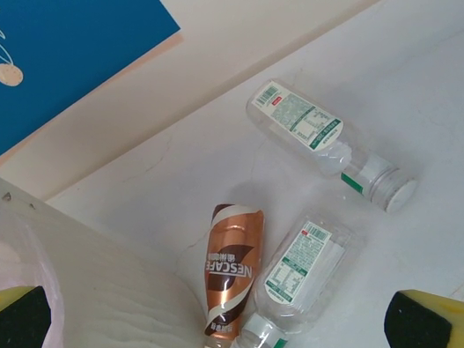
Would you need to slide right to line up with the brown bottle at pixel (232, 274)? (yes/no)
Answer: yes
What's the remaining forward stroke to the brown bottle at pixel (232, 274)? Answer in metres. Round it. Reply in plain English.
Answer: 0.20 m from the fingertips.
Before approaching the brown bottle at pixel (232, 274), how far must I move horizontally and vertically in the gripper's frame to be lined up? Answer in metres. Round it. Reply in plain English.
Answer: It's 0.02 m right and 0.17 m down in the gripper's frame.
